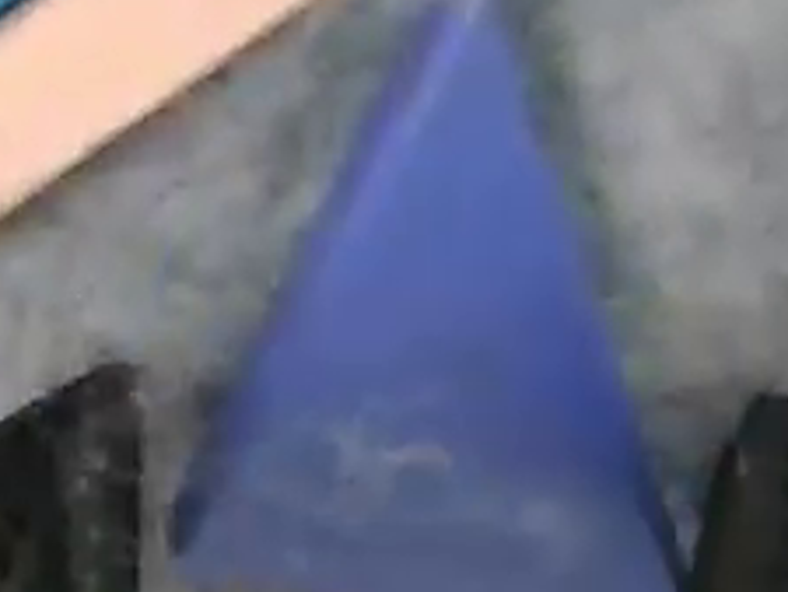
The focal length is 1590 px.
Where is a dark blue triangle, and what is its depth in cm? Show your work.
Pixel: (425, 467)
Edges: (190, 474), (610, 340)
Span in the image = sqrt((610 - 190)**2 + (474 - 340)**2) = 441 px
Real span ~ 3.3 cm
Depth = focal length * real span / span in the image = 1590 * 3.3 / 441 = 11.9 cm
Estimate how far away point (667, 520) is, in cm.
12.3
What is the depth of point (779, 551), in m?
0.105
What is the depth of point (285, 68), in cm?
11.2
